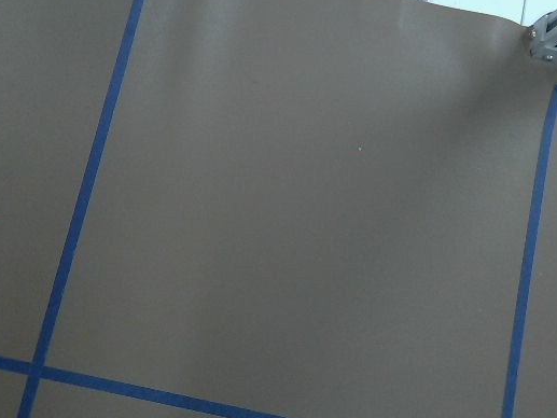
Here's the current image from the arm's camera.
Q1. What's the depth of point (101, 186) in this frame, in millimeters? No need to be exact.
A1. approximately 433 mm

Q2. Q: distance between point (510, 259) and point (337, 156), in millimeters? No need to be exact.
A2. approximately 181 mm

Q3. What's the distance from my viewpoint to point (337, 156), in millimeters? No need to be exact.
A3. approximately 450 mm

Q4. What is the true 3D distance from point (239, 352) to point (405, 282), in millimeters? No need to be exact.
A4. approximately 157 mm

